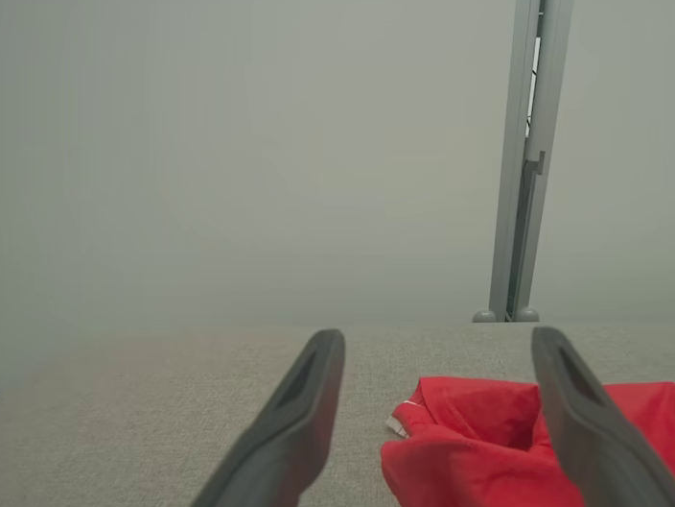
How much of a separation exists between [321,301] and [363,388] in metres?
0.434

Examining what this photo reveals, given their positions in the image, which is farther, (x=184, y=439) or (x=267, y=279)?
(x=267, y=279)

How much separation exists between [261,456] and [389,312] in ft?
2.410

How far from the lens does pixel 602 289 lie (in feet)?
2.393

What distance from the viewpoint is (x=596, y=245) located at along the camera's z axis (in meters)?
0.706

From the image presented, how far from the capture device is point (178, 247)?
2.665ft

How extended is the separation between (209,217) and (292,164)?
6.16 inches

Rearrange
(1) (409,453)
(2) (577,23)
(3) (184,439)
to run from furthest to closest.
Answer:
1. (2) (577,23)
2. (3) (184,439)
3. (1) (409,453)

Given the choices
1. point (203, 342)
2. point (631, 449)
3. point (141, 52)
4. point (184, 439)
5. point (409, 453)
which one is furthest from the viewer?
point (141, 52)

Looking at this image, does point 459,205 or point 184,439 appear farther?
point 459,205

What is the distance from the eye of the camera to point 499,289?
0.756 meters

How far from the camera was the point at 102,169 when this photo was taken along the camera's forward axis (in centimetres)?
78.5

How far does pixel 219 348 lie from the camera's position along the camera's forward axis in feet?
1.573

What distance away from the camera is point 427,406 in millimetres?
310

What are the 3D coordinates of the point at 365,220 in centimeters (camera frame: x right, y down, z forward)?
(4.6, -5.1, 74.7)

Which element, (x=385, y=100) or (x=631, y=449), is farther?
(x=385, y=100)

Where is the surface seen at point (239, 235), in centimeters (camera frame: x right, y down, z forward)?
(-14.6, -2.5, 78.9)

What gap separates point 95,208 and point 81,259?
95 mm

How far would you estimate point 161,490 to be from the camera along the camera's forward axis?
11.77 inches

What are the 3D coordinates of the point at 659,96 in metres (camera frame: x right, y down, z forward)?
(0.456, -0.232, 0.617)

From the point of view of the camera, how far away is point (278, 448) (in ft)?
0.242

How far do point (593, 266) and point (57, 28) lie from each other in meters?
0.834

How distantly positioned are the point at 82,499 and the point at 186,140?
0.544m
